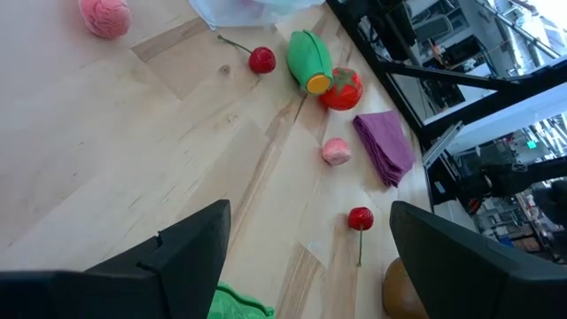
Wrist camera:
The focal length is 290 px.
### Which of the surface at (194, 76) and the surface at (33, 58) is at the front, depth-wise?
The surface at (33, 58).

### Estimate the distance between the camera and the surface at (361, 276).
280 millimetres.

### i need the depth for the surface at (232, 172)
207 millimetres.

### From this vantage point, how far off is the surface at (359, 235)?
311 millimetres.

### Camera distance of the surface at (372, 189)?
388 millimetres.

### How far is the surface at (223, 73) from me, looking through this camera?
246 millimetres.

